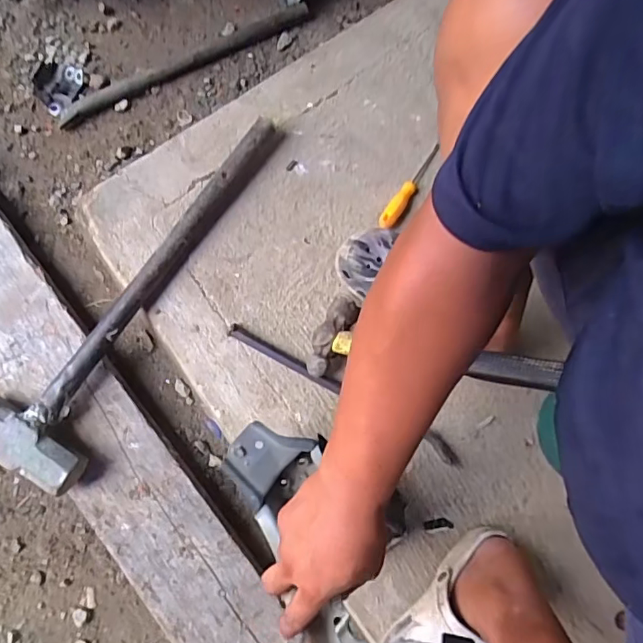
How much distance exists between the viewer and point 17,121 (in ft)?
2.83

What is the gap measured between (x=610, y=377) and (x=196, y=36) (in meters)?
0.93

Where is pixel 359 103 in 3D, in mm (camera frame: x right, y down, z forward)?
(57, -362, 876)

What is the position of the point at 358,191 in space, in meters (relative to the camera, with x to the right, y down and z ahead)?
(0.054, -0.207, 0.838)

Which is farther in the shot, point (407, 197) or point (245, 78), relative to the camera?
point (245, 78)

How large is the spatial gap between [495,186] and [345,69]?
2.268 feet

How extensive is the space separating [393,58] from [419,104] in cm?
9.5

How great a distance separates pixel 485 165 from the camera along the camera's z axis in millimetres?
290

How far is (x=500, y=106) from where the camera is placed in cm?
28.3

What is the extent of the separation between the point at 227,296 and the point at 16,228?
0.37 m

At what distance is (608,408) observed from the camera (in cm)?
31.6

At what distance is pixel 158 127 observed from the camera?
88.7 centimetres

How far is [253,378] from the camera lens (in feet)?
2.46

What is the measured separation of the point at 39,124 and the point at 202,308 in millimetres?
462

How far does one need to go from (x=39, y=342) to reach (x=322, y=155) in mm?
534

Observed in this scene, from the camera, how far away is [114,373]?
0.76 m

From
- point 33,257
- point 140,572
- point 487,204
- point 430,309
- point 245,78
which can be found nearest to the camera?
point 487,204

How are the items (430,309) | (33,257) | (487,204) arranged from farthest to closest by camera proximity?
1. (33,257)
2. (430,309)
3. (487,204)

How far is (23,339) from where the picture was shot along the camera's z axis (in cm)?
73.3

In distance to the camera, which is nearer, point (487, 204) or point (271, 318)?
point (487, 204)

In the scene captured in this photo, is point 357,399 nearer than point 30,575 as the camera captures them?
Yes

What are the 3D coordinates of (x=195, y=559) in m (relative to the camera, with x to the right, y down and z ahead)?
(-0.184, 0.342, 0.709)

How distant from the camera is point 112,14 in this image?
936mm
